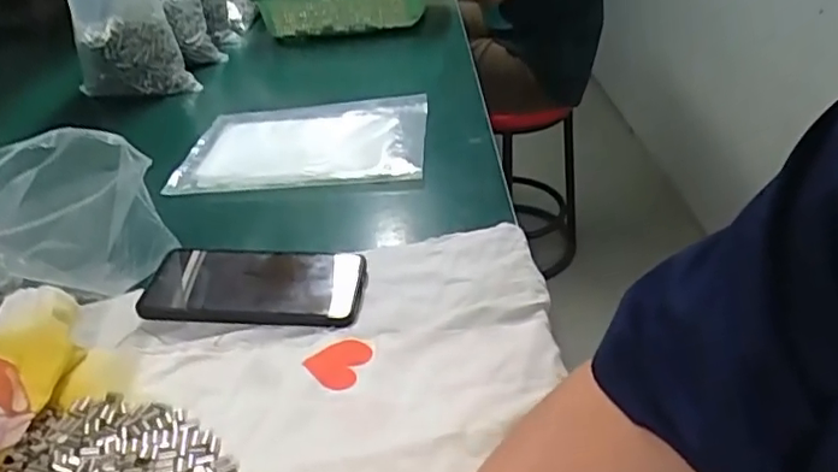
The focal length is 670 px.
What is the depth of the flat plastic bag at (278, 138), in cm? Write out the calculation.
Edges: (168, 176), (424, 156)
Real size across the view ≈ 28.2 cm
Size in the image = √((424 - 168)² + (176 - 156)²) = 257 px
Depth = focal length · real size / size in the image = 670 · 28.2 / 257 = 73.5 cm
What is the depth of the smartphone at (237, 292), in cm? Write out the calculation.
Edges: (148, 283), (363, 291)
Real size across the view ≈ 16.7 cm
Size in the image = √((363 - 148)² + (291 - 283)²) = 215 px
Depth = focal length · real size / size in the image = 670 · 16.7 / 215 = 52.0 cm
